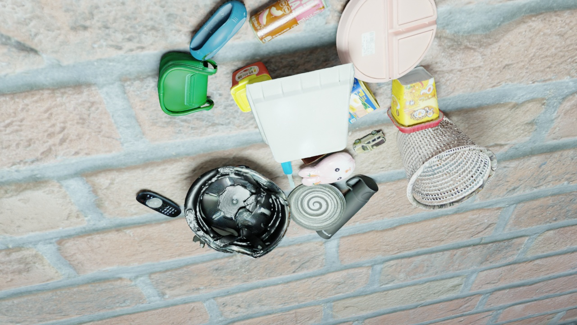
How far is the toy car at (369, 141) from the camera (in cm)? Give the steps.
Edges: (353, 150), (384, 134)
True span across the line of sight: about 9.3 cm
Span in pixels = sqrt((384 - 353)^2 + (150 - 134)^2) = 35 px
Focal length: about 410 px
Distance from the camera = focal length * true span / span in pixels = 410 * 9.3 / 35 = 108.9 cm
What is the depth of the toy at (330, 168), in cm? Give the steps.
Edges: (302, 183), (353, 159)
True span across the line of sight: about 15.8 cm
Span in pixels = sqrt((353 - 302)^2 + (183 - 159)^2) = 56 px
Distance from the camera = focal length * true span / span in pixels = 410 * 15.8 / 56 = 115.7 cm
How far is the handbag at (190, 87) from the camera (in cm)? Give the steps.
Edges: (184, 52), (184, 115)
True span across the line of sight: about 13.2 cm
Span in pixels = 115 - 52 = 63 px
Distance from the camera = focal length * true span / span in pixels = 410 * 13.2 / 63 = 85.9 cm
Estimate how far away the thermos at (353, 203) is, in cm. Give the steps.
Edges: (370, 177), (318, 234)
True span across the line of sight: about 24.1 cm
Span in pixels = sqrt((370 - 318)^2 + (234 - 177)^2) = 77 px
Distance from the camera = focal length * true span / span in pixels = 410 * 24.1 / 77 = 128.3 cm
